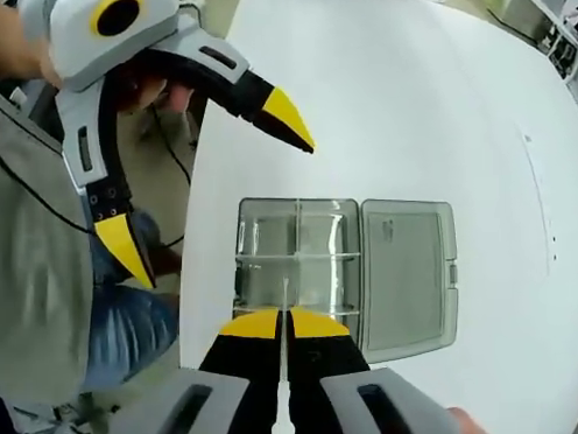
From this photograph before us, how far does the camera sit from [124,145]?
1.164m

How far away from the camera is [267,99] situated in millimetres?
141

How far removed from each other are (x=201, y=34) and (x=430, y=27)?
0.568 m

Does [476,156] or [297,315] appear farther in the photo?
[476,156]

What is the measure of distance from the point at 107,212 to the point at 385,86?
0.385 meters

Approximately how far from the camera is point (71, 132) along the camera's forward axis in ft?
0.297

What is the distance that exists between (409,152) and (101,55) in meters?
0.336

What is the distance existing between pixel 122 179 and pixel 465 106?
475 millimetres

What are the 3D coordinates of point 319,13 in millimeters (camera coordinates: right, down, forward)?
(73, -425, 384)

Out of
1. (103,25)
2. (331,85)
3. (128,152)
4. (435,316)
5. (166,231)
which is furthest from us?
(128,152)

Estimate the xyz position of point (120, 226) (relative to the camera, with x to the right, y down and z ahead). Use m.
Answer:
(-0.090, 0.007, 0.110)

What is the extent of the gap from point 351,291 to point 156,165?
1.202 meters

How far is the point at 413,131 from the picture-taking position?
0.301m

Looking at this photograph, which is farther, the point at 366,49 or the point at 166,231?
the point at 166,231

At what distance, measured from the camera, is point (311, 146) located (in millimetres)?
162

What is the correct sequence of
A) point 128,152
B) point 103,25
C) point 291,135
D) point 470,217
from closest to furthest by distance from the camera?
point 103,25
point 291,135
point 470,217
point 128,152

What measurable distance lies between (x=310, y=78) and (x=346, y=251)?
25.7cm

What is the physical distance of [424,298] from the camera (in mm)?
237

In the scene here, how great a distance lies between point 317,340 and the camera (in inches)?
3.28

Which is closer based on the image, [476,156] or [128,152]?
[476,156]

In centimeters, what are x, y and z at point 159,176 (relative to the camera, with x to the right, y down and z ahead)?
(-65.3, -19.6, 110.4)

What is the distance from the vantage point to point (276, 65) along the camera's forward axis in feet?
1.121

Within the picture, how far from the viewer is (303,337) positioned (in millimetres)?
85
